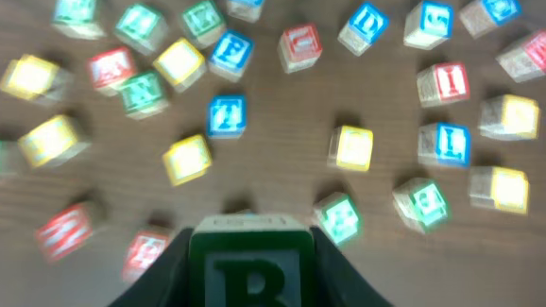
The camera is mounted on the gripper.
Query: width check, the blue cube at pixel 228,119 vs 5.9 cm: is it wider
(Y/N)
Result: N
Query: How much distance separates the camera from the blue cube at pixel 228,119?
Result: 0.280 m
